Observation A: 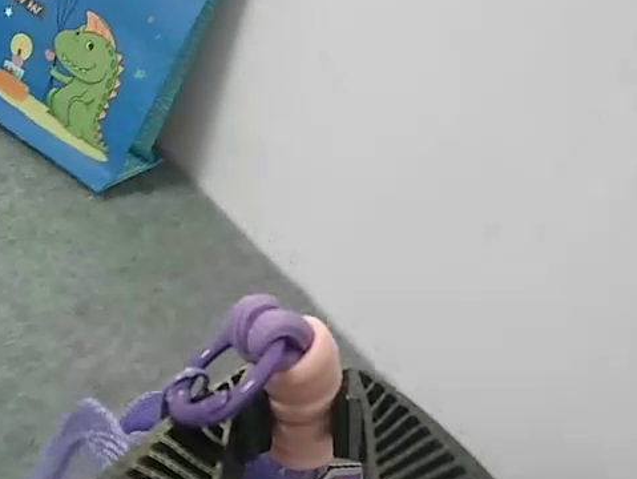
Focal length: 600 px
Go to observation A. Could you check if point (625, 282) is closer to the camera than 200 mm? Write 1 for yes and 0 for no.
0
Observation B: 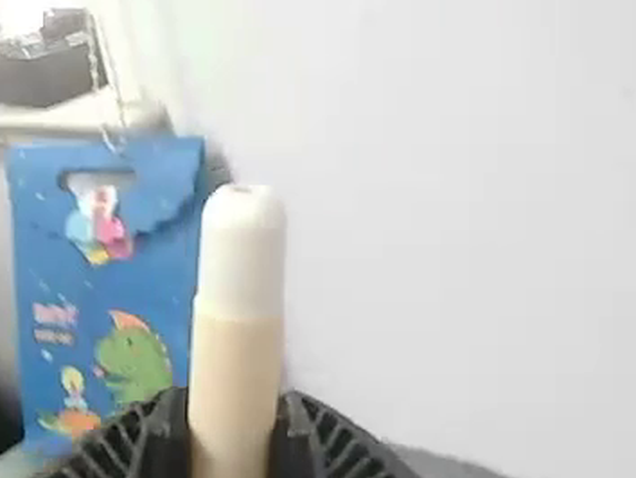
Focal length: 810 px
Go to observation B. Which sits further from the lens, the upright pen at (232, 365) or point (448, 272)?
point (448, 272)
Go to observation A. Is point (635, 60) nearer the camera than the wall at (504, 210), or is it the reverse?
point (635, 60)
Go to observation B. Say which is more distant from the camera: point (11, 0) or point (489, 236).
point (11, 0)
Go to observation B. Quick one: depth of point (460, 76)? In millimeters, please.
524 mm
